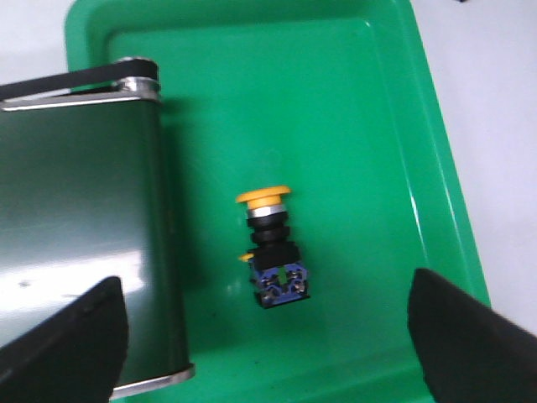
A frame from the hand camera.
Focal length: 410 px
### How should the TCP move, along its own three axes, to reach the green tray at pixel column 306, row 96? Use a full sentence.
It's 28 mm to the right, 26 mm up and 239 mm forward in the gripper's frame.

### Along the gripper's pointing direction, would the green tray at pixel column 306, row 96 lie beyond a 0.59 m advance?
no

